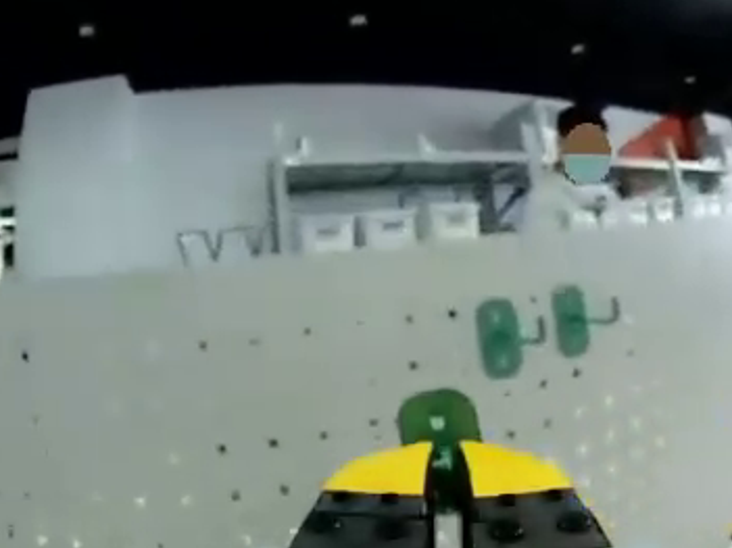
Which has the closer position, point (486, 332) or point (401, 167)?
point (486, 332)

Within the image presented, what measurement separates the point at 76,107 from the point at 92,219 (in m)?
0.77

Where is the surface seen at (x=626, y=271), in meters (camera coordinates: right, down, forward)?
(0.175, 0.001, 0.263)

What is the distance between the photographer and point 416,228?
224.8cm

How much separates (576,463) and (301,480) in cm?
16.9

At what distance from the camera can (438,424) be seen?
125mm

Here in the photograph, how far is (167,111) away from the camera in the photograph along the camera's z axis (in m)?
2.50

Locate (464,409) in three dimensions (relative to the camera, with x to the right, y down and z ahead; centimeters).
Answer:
(2.9, 4.2, 12.8)

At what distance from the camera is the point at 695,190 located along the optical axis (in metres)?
3.28

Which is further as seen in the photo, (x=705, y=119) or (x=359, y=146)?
(x=705, y=119)

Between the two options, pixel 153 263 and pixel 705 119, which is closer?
pixel 153 263

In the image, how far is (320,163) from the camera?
2.19 m

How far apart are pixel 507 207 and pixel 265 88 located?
1.86 m

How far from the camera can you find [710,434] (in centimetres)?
27.5

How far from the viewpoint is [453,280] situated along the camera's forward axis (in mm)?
233

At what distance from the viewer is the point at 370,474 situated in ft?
0.30

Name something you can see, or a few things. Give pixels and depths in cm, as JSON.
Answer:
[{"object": "green hook assembly", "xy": [436, 419], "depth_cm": 12.6}]

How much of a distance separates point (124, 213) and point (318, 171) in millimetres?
1220
